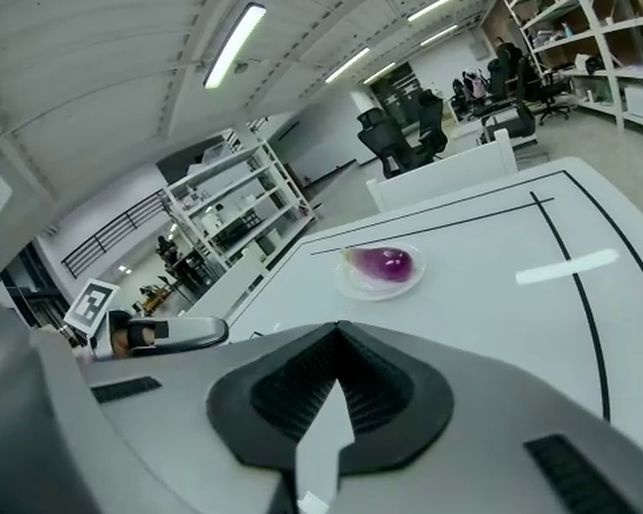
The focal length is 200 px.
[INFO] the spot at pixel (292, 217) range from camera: 419.4 cm
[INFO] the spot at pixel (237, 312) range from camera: 54.4 cm
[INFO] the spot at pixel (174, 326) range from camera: 18.7 cm
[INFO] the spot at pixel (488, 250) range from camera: 21.2 cm
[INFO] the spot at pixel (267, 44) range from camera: 183.2 cm
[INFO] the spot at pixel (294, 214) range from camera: 413.5 cm
